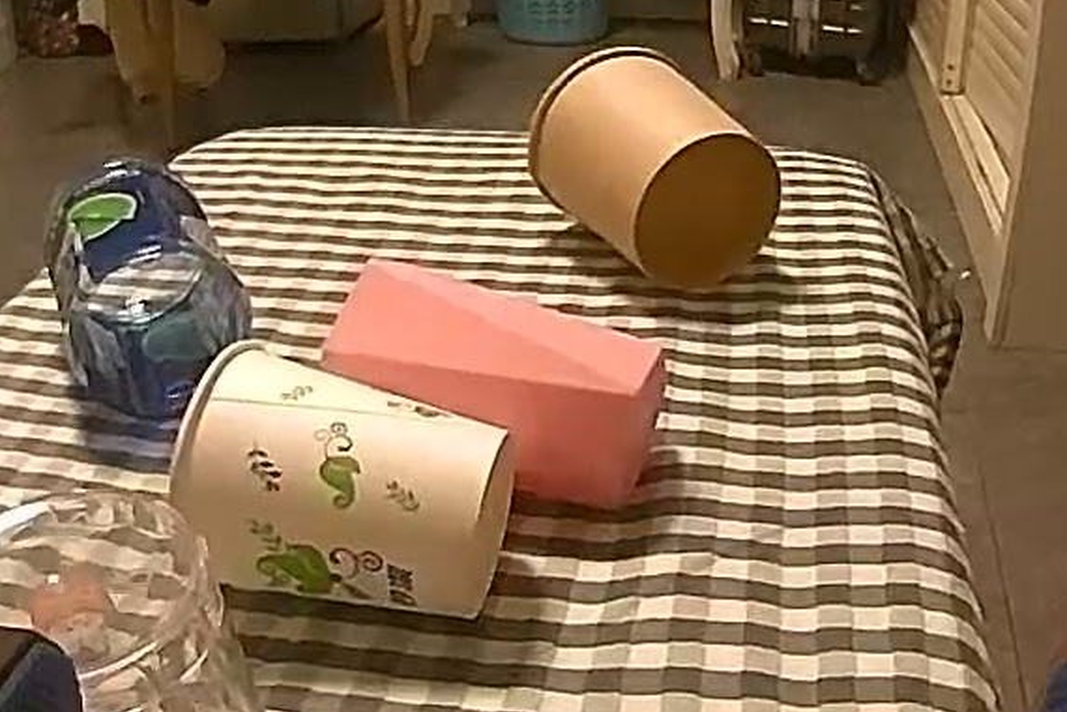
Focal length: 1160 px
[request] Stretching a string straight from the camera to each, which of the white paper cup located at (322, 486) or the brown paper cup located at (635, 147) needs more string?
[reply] the brown paper cup
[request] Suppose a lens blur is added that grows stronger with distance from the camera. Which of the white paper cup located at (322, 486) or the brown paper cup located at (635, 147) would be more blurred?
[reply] the brown paper cup
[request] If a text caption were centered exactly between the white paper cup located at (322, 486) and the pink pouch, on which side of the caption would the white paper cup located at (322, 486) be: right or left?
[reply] left
